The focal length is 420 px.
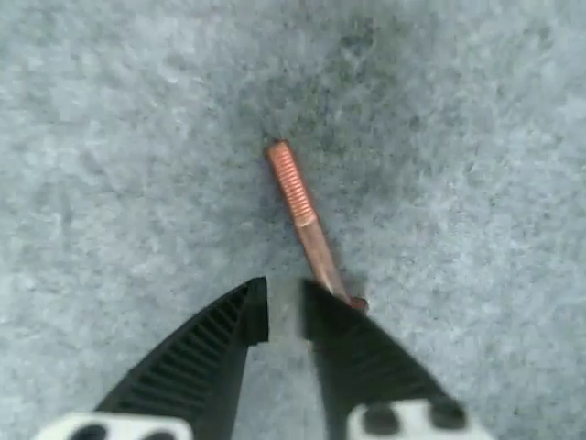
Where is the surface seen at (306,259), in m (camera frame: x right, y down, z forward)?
(0.008, 0.015, 0.144)

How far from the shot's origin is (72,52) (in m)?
0.113

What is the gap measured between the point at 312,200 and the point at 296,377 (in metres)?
0.073

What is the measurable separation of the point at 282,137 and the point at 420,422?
8.5cm

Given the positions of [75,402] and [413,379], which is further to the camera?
[75,402]

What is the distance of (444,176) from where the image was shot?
0.137 metres

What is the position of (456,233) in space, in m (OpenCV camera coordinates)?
(0.060, 0.006, 0.145)

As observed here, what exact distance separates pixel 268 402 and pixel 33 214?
0.361 ft

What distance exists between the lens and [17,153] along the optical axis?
120 mm

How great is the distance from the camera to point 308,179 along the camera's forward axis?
0.439 feet

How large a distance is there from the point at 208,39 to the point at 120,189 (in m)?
0.052

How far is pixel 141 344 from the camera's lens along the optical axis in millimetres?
150

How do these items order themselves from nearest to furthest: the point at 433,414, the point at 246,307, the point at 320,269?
the point at 433,414 < the point at 246,307 < the point at 320,269

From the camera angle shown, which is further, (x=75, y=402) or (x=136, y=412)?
(x=75, y=402)

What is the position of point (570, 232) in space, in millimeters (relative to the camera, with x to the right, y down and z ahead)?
(102, 6, 149)

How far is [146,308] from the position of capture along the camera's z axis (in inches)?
5.70

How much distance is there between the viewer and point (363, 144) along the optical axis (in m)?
0.131

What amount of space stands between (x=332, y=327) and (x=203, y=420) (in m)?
0.042

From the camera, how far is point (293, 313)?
0.152 meters

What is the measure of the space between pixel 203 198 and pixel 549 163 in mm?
114

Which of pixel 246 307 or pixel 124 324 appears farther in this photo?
pixel 124 324

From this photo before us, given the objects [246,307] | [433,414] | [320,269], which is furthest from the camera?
[320,269]

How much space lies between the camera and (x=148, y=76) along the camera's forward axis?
0.389ft
